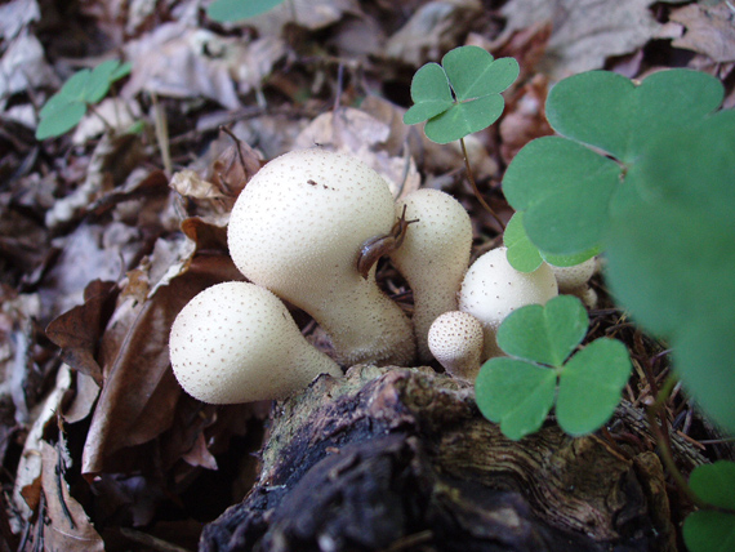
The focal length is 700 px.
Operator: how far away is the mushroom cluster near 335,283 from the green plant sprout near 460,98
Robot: 0.051 m
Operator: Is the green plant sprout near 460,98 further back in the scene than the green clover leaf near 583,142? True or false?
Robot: true
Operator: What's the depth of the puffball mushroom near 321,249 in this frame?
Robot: 0.142 m
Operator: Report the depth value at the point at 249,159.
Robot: 0.202 m
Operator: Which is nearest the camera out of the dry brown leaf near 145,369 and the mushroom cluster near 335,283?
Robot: the mushroom cluster
